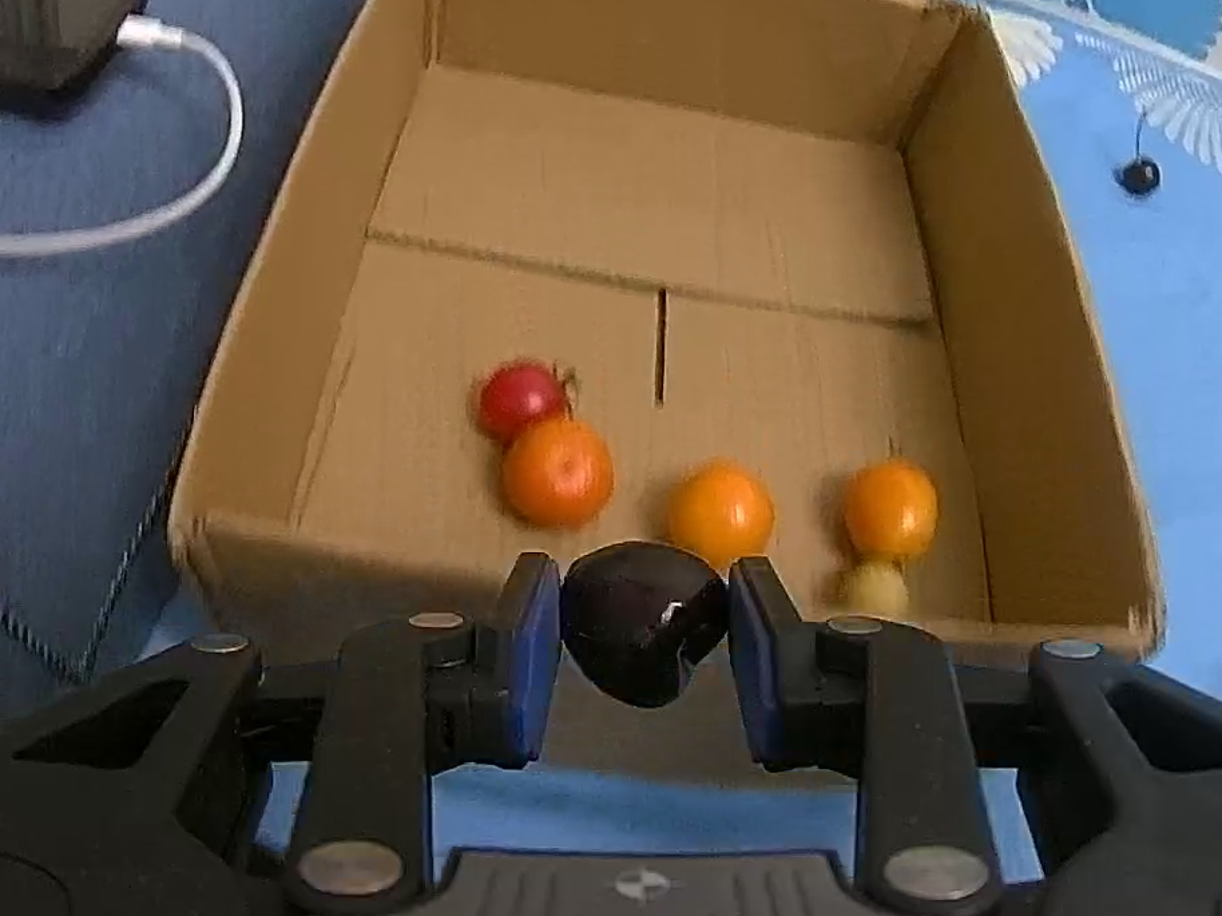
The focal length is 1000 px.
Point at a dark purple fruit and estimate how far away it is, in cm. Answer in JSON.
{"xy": [645, 623], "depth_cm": 13.6}
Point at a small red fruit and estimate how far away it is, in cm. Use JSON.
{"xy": [520, 396], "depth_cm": 36.0}
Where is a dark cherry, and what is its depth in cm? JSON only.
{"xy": [1135, 175], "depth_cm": 59.2}
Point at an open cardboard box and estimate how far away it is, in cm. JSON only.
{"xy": [1039, 273], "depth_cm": 37.1}
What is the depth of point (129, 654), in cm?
30.3
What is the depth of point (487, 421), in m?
0.363
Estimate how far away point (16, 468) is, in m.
0.234
